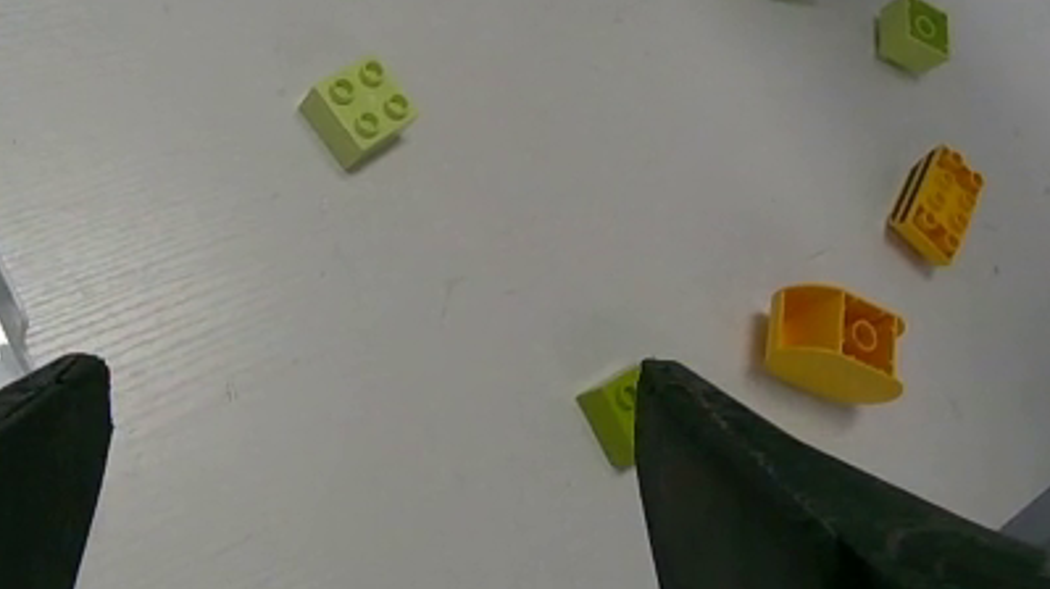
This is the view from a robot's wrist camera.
Of the orange-yellow lego at pixel x=940, y=190 and the lime green lego at pixel x=356, y=109, the one in front from the camera's view is the lime green lego.
The direct distance between the lime green lego at pixel x=356, y=109 and the orange-yellow lego at pixel x=940, y=190 works out to 13 inches.
